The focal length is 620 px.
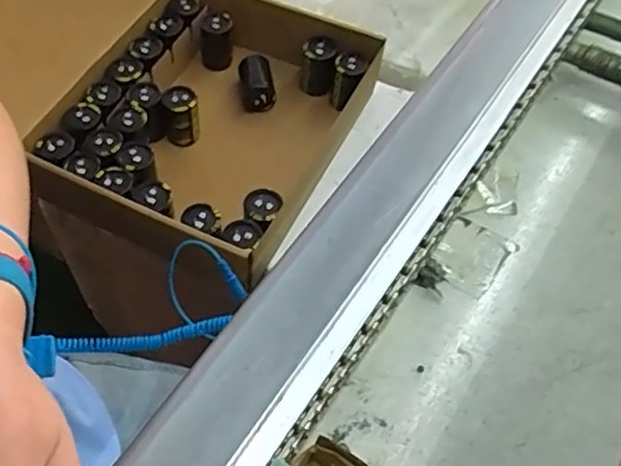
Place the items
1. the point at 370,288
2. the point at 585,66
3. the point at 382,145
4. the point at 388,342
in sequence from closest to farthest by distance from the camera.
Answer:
the point at 370,288
the point at 382,145
the point at 388,342
the point at 585,66

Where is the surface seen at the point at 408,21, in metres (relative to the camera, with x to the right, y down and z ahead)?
(0.111, -0.247, 0.775)

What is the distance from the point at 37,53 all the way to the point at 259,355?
0.72 metres

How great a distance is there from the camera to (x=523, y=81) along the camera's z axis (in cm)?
37.9

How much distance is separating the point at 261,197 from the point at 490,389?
254mm

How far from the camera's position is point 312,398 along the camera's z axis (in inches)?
10.38

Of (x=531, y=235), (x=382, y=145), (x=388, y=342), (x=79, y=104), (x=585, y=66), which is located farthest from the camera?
(x=79, y=104)

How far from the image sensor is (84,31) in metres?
0.78

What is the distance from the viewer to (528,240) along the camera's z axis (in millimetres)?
450

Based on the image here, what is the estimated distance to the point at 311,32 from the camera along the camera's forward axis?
0.68 metres

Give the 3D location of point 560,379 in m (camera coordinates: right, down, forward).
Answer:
(0.148, 0.089, 0.394)

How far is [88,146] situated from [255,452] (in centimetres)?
41.3

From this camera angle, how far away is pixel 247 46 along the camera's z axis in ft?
2.40

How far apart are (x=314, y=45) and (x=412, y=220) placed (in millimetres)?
404

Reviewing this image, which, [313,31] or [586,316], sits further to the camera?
[313,31]

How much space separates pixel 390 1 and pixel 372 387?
0.56 meters

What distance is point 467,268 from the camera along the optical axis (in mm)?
432

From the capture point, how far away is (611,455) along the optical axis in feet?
1.21

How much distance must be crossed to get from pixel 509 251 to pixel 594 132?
0.17m

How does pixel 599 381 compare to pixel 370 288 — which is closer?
pixel 370 288

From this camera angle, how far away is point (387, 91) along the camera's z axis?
722 millimetres

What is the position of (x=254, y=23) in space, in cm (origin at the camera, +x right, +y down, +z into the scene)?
(-6.6, -23.3, 70.8)

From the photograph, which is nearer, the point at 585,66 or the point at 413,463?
the point at 413,463
